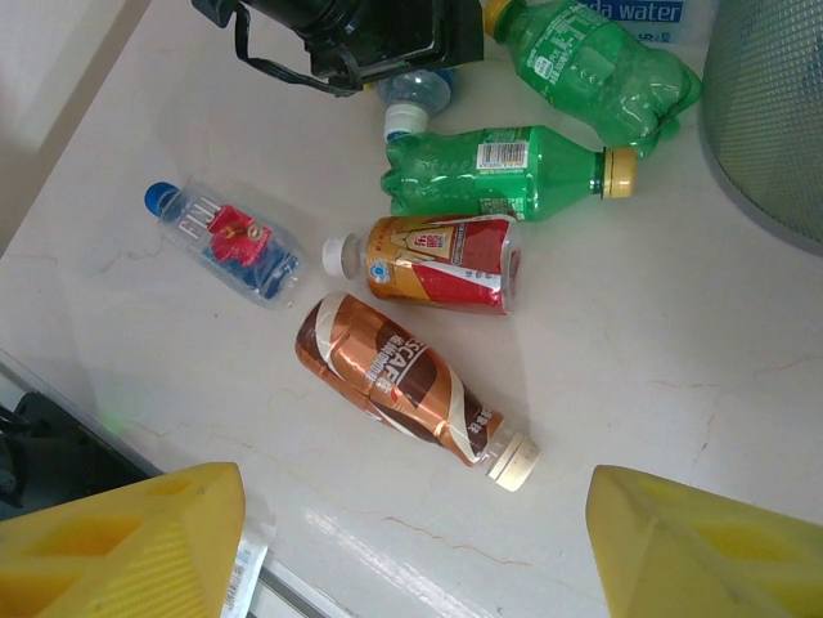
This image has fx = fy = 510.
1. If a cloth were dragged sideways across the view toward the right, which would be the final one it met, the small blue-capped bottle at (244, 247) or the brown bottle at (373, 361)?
The brown bottle
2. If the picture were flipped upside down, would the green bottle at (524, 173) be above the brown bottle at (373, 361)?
No
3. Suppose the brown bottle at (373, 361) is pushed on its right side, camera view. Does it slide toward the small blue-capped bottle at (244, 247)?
Yes
